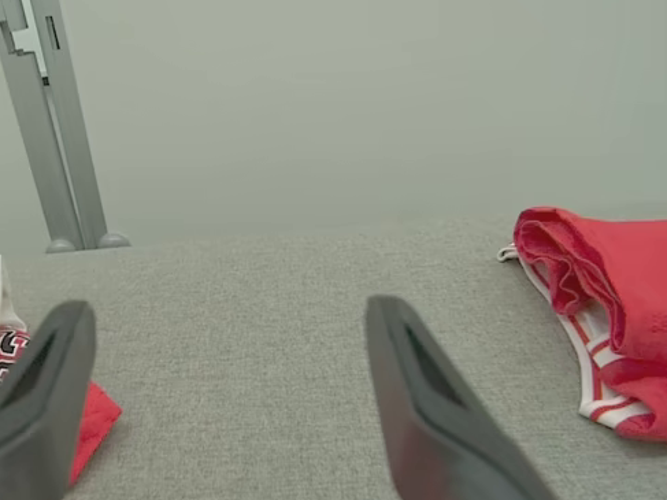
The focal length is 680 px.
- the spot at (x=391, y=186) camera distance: 828 millimeters.
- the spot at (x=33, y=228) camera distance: 790 millimeters.
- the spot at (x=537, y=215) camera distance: 401 millimeters.
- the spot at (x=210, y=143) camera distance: 775 millimeters.
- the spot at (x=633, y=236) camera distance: 371 millimeters.
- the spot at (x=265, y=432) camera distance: 294 millimeters.
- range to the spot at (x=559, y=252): 372 millimeters.
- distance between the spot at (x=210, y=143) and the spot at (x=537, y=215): 463 millimeters.
